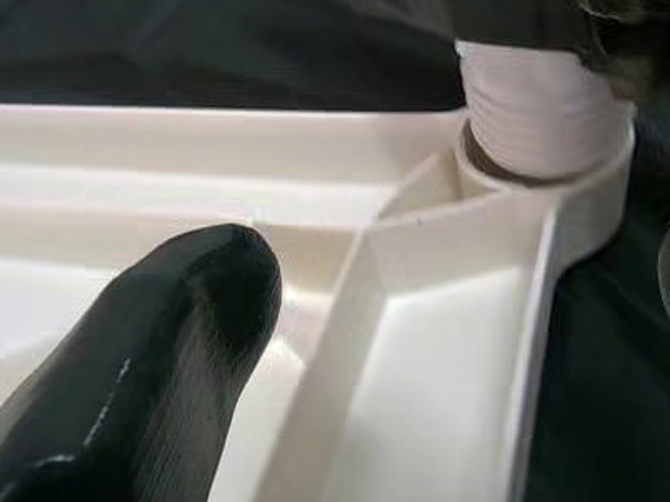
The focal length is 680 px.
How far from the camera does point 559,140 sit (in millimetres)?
180

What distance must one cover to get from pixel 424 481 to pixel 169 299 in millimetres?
111

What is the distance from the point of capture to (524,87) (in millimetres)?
170

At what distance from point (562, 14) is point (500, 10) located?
0.59 inches

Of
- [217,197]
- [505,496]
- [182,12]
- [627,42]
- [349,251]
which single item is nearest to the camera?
[627,42]

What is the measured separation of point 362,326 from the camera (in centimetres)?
19.7

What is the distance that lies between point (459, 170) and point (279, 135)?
72 mm

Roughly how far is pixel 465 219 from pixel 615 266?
53 mm

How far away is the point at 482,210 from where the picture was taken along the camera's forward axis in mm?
194

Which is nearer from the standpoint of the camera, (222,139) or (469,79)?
(469,79)

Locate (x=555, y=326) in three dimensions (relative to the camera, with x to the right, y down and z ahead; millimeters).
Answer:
(65, 22, 199)

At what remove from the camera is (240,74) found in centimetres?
32.1

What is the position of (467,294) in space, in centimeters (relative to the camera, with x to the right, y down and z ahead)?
(3.9, 1.2, 20.1)

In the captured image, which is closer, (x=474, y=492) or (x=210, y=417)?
(x=210, y=417)

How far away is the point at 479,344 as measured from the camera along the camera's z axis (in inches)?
7.39

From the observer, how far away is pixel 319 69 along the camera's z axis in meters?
0.312

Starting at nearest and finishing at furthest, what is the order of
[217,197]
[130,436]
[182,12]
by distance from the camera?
[130,436] < [217,197] < [182,12]

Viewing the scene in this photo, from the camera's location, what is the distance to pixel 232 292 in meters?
0.087

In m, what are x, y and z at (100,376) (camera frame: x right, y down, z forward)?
(-0.021, 0.011, 0.065)

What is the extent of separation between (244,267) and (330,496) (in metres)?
0.101

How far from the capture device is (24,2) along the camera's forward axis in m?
0.426

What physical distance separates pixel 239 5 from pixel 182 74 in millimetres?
67

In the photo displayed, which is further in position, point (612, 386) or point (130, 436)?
point (612, 386)
